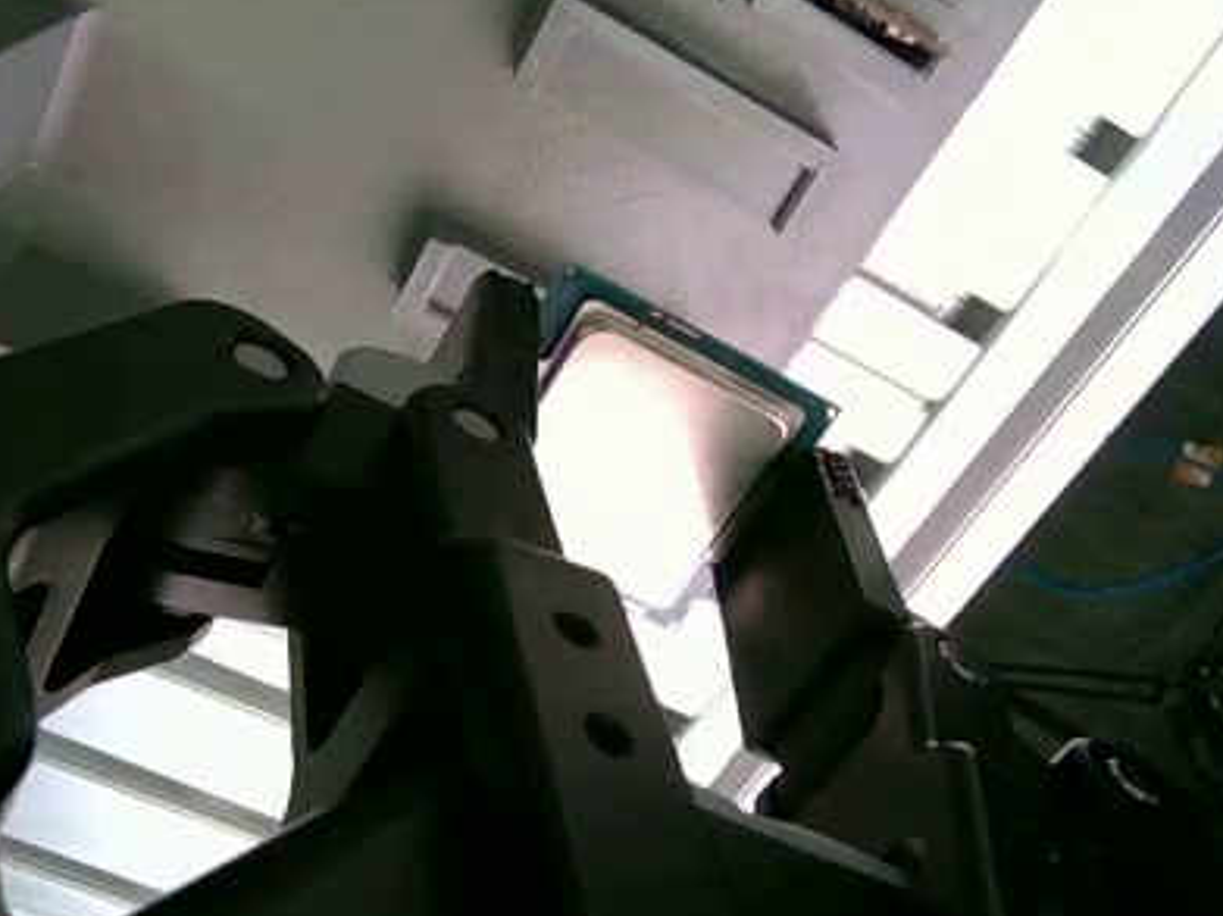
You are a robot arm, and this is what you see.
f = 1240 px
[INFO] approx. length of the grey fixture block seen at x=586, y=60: 2.2 inches
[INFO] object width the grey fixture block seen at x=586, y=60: 0.7 inches
